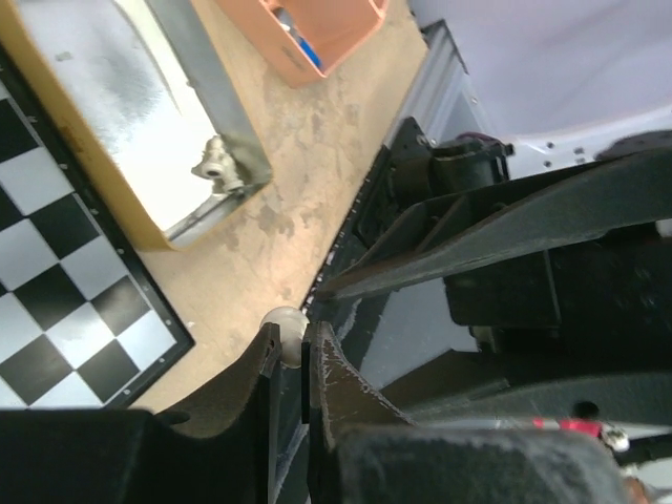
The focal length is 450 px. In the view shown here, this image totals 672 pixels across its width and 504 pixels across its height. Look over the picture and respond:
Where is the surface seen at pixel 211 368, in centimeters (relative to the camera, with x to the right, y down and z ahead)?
(-10.5, 9.8, 37.8)

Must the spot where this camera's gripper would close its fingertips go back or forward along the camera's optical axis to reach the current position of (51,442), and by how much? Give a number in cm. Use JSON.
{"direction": "back", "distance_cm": 11.7}

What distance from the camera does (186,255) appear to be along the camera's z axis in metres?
0.363

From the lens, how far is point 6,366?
0.255m

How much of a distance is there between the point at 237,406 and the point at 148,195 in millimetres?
294

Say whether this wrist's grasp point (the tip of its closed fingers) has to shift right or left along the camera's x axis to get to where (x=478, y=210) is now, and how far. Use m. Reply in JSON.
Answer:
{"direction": "right", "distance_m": 0.069}

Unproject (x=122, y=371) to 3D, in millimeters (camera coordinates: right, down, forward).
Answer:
(-147, 82, 305)

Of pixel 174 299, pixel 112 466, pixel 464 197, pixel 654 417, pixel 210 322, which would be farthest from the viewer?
pixel 210 322

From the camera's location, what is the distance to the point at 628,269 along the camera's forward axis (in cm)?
15.3

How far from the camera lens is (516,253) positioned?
150mm

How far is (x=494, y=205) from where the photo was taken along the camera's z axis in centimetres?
17.8

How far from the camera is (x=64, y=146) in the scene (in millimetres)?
283

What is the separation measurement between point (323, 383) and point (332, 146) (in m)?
0.435

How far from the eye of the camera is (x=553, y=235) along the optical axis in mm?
146

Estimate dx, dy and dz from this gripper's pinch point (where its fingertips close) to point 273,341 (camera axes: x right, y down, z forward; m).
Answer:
(-0.005, -0.002, -0.028)

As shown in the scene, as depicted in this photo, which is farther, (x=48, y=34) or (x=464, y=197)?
(x=48, y=34)

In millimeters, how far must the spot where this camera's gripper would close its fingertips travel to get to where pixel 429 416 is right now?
53

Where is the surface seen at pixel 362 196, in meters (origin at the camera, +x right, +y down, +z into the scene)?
(0.031, -0.065, 0.534)

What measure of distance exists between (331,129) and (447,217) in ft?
1.137

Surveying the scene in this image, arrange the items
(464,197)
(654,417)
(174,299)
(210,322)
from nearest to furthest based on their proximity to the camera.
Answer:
(654,417) → (464,197) → (174,299) → (210,322)

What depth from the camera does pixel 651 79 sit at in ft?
2.092

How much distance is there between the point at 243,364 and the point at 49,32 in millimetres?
303

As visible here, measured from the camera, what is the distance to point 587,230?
0.144 m

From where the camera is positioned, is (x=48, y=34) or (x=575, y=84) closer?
(x=48, y=34)

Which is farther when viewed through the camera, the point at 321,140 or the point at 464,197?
the point at 321,140

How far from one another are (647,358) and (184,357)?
1.021 feet

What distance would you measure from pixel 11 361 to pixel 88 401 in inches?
2.13
